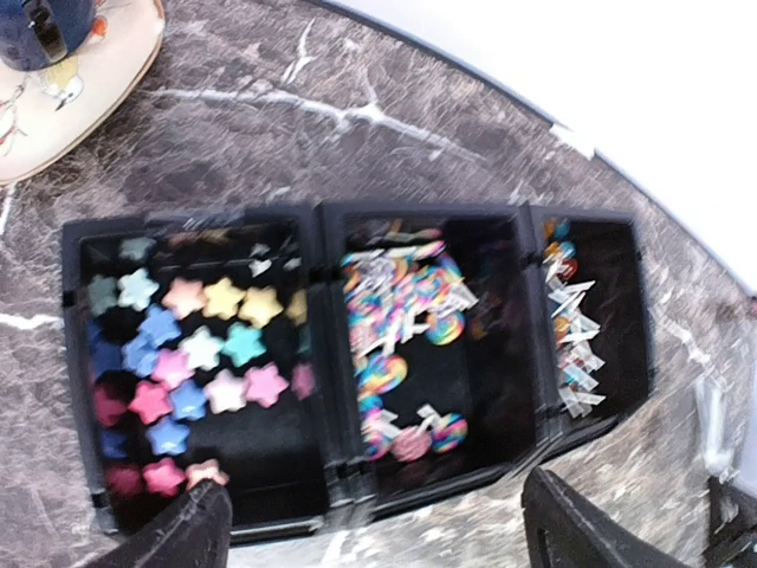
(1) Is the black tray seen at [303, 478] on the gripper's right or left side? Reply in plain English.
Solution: The side of the gripper that the black tray seen at [303, 478] is on is the left.
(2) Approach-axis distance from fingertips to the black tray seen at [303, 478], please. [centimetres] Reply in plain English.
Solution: Depth-wise, along the approach, the black tray seen at [303, 478] lies in front of the fingers by 10.1cm.
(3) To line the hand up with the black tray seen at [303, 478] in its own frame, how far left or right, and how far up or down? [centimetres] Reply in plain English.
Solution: The sideways and vertical offset from the gripper's axis to the black tray seen at [303, 478] is 4.4cm left and 11.7cm down.
